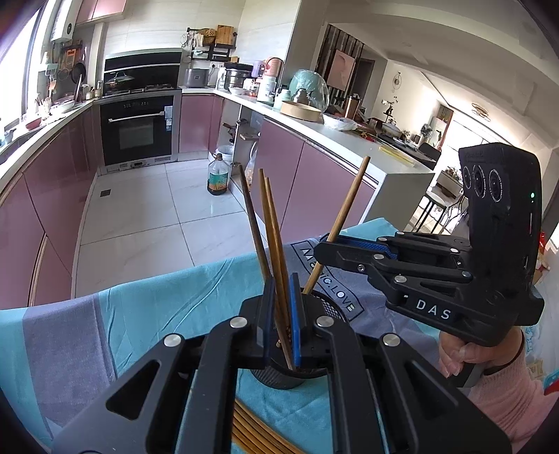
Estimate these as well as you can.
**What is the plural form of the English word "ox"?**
Oxen

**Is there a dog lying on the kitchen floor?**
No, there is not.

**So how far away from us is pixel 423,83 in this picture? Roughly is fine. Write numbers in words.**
twelve feet

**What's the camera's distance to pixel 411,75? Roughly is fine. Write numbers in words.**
eleven feet

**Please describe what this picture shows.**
A black gripper held by a person reaches toward a dark container of thin sticks on a cloth-covered surface, with a kitchen in the background.

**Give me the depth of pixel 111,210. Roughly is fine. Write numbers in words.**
four feet

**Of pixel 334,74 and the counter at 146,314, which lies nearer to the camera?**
the counter at 146,314

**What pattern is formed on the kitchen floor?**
A grid of large tiles

